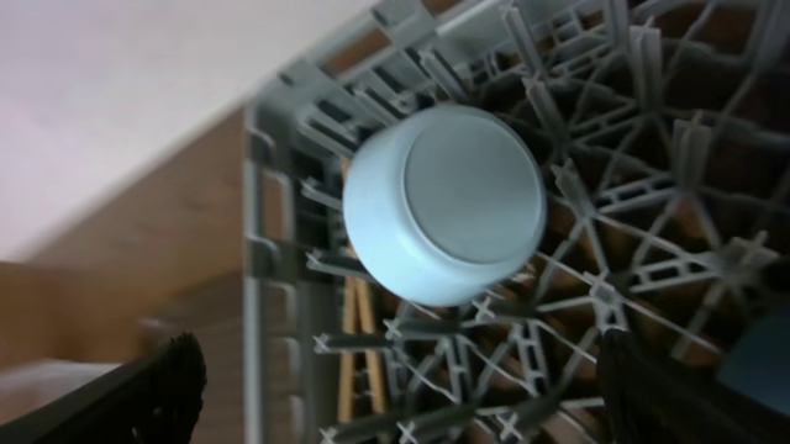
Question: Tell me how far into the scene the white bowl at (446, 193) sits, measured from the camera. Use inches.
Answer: 7.9 inches

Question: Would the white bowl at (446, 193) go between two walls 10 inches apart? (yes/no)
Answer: yes

